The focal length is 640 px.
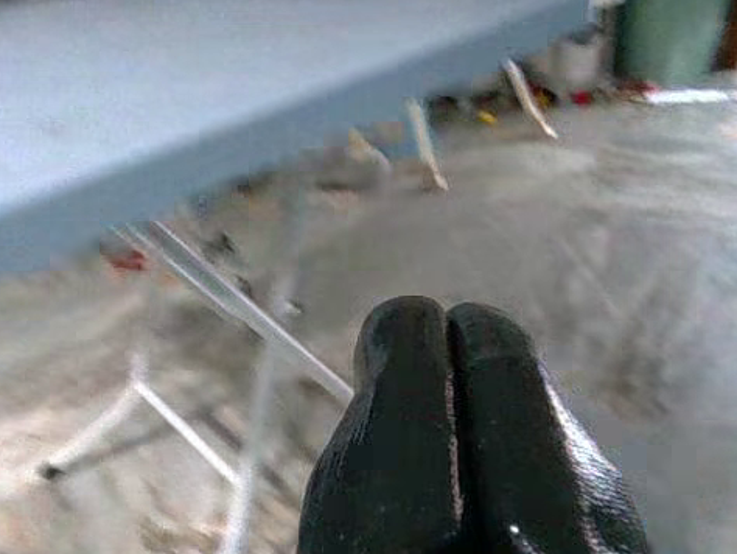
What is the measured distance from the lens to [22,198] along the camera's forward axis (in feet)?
1.269

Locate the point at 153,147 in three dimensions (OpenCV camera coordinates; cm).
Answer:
(-14.3, -8.6, 43.2)

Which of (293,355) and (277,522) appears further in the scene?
(277,522)

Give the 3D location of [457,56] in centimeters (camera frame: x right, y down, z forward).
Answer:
(8.5, -20.7, 59.8)

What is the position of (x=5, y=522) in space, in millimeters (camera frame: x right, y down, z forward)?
(-602, 408, 1071)

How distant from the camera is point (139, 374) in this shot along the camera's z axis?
3.594 ft

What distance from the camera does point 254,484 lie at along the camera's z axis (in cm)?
90.0

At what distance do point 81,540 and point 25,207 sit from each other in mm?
828

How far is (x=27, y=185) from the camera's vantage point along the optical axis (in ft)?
1.308

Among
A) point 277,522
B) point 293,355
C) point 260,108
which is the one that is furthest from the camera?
point 277,522

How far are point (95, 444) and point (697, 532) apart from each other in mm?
1033

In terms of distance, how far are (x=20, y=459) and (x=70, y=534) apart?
0.755ft

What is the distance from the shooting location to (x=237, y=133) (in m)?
0.464

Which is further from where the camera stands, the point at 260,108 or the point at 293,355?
the point at 293,355

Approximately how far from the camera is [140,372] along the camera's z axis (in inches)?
43.10

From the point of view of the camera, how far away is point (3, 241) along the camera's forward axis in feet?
1.262

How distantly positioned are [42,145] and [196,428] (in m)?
0.834

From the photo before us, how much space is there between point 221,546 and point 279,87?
754 millimetres

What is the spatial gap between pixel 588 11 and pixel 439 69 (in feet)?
0.885

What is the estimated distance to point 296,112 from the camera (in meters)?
0.493

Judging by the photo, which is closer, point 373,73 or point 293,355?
point 373,73

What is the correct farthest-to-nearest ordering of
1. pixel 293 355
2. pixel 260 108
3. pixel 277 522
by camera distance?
1. pixel 277 522
2. pixel 293 355
3. pixel 260 108

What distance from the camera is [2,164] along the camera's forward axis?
43.4cm
